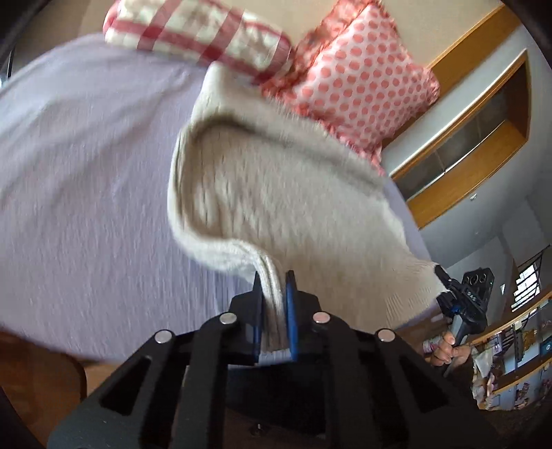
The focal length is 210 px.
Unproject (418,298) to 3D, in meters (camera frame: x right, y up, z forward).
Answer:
(0.254, -0.128, 0.299)

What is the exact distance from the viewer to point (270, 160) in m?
0.263

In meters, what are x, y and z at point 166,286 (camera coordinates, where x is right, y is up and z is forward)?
(-0.070, -0.038, 0.119)

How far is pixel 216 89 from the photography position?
0.246 metres

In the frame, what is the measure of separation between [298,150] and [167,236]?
24.8 centimetres

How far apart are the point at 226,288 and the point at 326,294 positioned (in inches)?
4.01

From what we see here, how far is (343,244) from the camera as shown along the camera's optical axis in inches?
10.23

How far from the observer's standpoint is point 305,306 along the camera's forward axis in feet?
0.286

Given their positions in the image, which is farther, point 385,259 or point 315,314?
point 385,259

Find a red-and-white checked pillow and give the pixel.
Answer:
(196, 31)

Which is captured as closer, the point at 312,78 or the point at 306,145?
the point at 306,145

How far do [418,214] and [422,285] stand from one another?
157.9cm

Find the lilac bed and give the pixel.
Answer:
(86,193)

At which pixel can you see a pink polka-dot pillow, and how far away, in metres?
[355, 76], 0.415 metres

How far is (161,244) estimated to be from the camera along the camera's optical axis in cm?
13.2

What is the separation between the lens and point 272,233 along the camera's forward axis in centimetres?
19.5

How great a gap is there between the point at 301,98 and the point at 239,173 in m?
0.368

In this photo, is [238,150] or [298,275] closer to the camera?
[298,275]

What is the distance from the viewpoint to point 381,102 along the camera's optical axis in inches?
19.34

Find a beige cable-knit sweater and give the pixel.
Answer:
(276, 193)

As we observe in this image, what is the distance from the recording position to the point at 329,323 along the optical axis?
0.073 m
